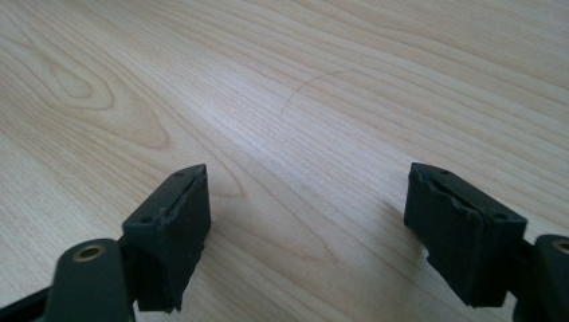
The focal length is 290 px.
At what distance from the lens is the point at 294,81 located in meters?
0.140

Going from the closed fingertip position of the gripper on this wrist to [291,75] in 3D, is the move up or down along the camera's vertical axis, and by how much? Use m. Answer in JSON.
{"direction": "up", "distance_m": 0.048}

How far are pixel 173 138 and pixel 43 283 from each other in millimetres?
65

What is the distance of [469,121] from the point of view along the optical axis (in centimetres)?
12.9

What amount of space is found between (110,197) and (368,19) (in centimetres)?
15.7

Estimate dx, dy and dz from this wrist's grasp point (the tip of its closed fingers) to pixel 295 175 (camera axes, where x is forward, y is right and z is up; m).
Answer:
(0.002, -0.004, 0.001)

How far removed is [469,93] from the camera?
0.137 m

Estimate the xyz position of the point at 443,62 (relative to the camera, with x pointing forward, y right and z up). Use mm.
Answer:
(147, 81, 50)

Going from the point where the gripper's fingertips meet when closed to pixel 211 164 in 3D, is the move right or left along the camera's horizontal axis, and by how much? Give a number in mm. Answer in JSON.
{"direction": "left", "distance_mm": 38}

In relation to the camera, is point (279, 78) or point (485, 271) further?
point (279, 78)

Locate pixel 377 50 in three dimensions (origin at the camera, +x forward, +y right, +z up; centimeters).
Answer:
(15.1, 4.9, 5.8)

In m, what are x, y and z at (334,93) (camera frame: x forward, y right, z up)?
(0.136, 0.024, 0.032)

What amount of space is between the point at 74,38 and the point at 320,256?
0.552ft

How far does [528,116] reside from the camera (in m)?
0.131

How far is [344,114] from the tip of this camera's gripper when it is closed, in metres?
0.037

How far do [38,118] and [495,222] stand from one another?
16.9 cm

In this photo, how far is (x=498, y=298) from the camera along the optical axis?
6.4 centimetres

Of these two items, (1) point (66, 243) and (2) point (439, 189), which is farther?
(1) point (66, 243)

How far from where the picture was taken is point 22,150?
0.119 meters

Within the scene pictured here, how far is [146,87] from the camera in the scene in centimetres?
13.7

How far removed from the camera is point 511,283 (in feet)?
0.203

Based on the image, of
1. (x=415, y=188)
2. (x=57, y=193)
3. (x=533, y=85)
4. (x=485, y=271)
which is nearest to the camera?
(x=485, y=271)

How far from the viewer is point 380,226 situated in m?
0.105

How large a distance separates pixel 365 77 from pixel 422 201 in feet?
0.265

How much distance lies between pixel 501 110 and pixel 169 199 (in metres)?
0.145

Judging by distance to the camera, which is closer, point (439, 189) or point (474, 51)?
point (439, 189)

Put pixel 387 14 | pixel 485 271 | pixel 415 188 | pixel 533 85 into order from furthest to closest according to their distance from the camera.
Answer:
pixel 387 14 → pixel 533 85 → pixel 415 188 → pixel 485 271
